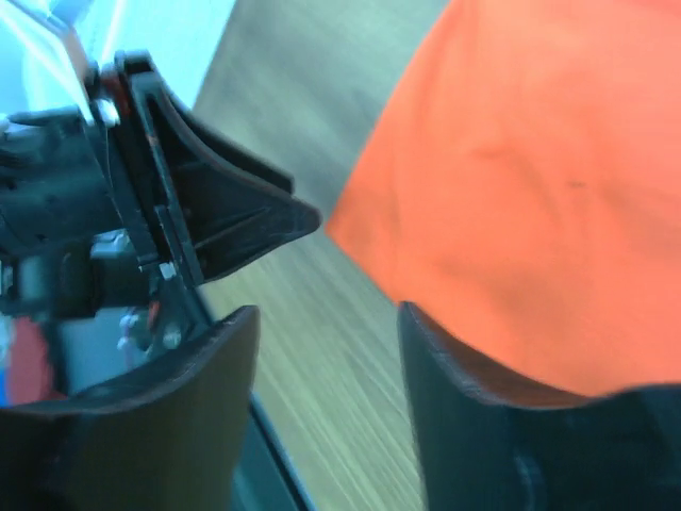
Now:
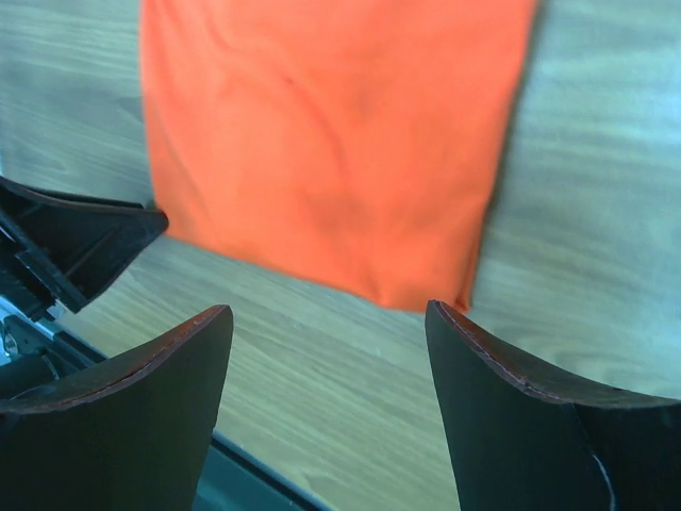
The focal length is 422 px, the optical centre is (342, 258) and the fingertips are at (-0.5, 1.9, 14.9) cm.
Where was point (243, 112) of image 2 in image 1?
[496, 181]
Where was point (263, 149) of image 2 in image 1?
[497, 228]
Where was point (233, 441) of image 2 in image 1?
[285, 449]
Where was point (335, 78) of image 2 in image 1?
[630, 209]
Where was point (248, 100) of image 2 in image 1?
[510, 174]
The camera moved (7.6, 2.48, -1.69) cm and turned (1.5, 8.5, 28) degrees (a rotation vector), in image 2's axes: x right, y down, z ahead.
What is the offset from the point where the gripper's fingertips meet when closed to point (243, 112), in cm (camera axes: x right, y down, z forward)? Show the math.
In image 1: (496, 181)
Lens distortion: small
Without the rotation = (496, 181) rotated by (-1.5, -8.5, -28) degrees = (381, 148)
Parallax in x = 381 - 243 = 138 px
Pixels from centre = 381 - 342 = 39 px
Depth = (focal length * move right - pixels from centre * move ahead) / parallax = (422 * 7.6 - 39 * (-1.69)) / 138 = (3207.2 - (-65.91)) / 138 = 3273.11 / 138 = 23.7 cm
Right of the camera = (x - centre x) * depth / focal length = (243 - 342) * 23.7 / 422 = -5.6 cm
Down from the camera = (y - centre y) * depth / focal length = (112 - 258) * 23.7 / 422 = -8.2 cm
Offset = (right, down, depth) - fingertips = (-5.6, -8.2, 23.7) - (-0.5, 1.9, 14.9) = (-5.1, -10.1, 8.8) cm
Is that point where the fingertips would close? no
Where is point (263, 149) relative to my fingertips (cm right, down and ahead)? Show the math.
In image 1: (497, 228)
Lens distortion: small
Without the rotation = (497, 228) rotated by (-1.5, -8.5, -28) degrees = (403, 188)
Parallax in x = 403 - 263 = 140 px
Pixels from centre = 403 - 342 = 61 px
Depth = (focal length * move right - pixels from centre * move ahead) / parallax = (422 * 7.6 - 61 * (-1.69)) / 140 = (3207.2 - (-103.09)) / 140 = 3310.29 / 140 = 23.6 cm
Right of the camera = (x - centre x) * depth / focal length = (263 - 342) * 23.6 / 422 = -4.4 cm
Down from the camera = (y - centre y) * depth / focal length = (149 - 258) * 23.6 / 422 = -6.1 cm
Offset = (right, down, depth) - fingertips = (-4.4, -6.1, 23.6) - (-0.5, 1.9, 14.9) = (-3.9, -8.0, 8.7) cm
Is that point where the fingertips would close? no
